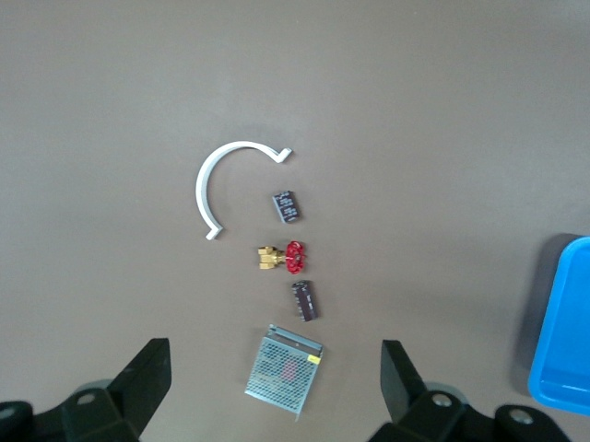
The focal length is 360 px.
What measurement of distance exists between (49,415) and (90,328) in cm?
67.0

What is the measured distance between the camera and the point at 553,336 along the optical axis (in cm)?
54.5

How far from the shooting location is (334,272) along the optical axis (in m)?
0.590

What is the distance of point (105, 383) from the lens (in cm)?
68.5

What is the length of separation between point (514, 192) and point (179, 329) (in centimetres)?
60.2

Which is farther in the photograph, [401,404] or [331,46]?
[331,46]

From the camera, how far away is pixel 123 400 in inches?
4.48

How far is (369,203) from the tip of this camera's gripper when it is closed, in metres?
0.433

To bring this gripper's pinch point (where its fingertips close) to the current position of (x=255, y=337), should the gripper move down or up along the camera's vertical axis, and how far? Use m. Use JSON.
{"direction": "down", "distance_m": 0.135}

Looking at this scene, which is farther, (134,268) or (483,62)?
(134,268)

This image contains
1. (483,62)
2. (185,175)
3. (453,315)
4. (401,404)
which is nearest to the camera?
(401,404)

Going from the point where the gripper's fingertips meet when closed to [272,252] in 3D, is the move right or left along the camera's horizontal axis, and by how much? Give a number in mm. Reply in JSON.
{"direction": "left", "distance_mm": 31}

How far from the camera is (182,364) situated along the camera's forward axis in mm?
654

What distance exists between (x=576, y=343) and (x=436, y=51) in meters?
0.492

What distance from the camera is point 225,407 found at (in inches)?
25.66

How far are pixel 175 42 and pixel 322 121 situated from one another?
0.911 feet

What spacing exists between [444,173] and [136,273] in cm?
55.4

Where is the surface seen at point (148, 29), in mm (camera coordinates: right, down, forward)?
(-249, -326, 591)

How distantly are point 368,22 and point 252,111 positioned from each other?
0.223 metres

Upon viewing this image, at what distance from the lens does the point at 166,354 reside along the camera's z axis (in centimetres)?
14.8

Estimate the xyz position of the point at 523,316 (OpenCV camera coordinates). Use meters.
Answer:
(0.351, 0.142, 0.552)

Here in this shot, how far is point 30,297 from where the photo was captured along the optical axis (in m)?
0.688

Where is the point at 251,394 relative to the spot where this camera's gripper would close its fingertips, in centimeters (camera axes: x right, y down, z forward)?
(-6.8, 22.4, 43.4)

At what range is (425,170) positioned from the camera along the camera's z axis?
1.801ft

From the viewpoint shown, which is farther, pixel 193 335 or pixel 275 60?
pixel 193 335

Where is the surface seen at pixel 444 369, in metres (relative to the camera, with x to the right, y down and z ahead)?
(0.240, 0.237, 0.581)

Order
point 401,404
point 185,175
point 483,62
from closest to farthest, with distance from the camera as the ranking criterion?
point 401,404
point 483,62
point 185,175
